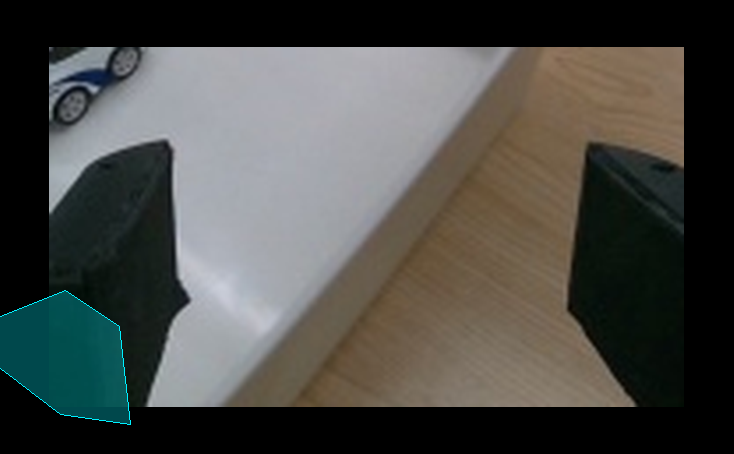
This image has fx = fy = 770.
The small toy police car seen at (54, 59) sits 10 inches from the camera.
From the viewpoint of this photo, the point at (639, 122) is 11 inches away.
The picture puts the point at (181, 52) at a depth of 12 inches.
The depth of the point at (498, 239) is 10 inches.
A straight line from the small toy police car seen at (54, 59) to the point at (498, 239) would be 6 inches long.
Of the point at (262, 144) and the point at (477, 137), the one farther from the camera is the point at (262, 144).
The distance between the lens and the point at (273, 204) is 10 inches.
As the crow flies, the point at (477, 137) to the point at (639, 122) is 4 inches.
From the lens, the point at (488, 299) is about 10 inches away.
